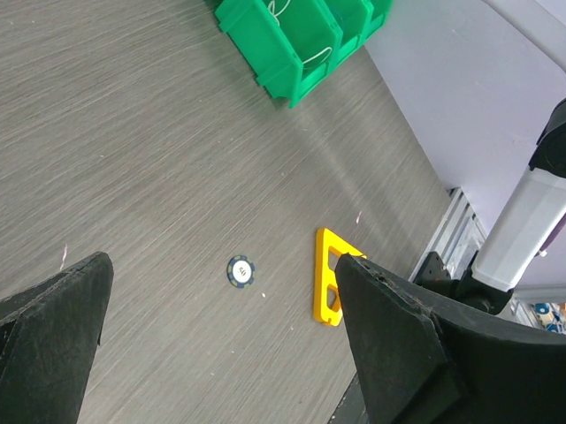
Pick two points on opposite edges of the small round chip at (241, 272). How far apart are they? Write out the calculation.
True size ≈ 4.0 cm
Opposite edges: (241, 255), (241, 288)
Apparent size = 288 − 255 = 33 px
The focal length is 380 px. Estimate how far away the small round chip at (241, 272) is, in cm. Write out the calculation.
Depth = focal length × true size ÷ apparent size = 380 × 4.0 ÷ 33 = 46.1 cm
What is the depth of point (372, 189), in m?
0.662
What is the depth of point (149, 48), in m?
0.465
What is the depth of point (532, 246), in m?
0.482
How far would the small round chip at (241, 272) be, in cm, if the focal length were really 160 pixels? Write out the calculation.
Depth = focal length × true size ÷ apparent size = 160 × 4.0 ÷ 33 = 19.4 cm
